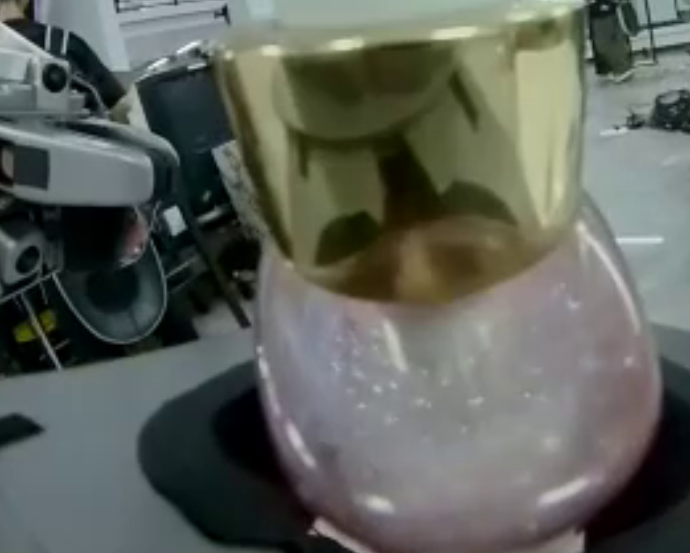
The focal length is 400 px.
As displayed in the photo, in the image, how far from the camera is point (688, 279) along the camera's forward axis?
1.182 meters

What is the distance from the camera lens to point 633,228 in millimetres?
1541

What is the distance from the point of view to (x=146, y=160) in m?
0.177

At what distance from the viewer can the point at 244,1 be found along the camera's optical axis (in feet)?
7.046

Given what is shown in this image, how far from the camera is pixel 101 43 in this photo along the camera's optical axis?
6.227 feet

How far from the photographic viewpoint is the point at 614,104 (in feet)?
9.461

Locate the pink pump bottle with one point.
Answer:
[448,358]

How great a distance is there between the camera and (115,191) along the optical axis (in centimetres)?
17.4

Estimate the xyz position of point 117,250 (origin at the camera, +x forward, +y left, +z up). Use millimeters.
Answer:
(239, 134, 9)

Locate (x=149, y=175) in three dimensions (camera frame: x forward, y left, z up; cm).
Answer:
(17.7, 8.9, 3.9)

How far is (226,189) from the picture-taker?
8.253 feet
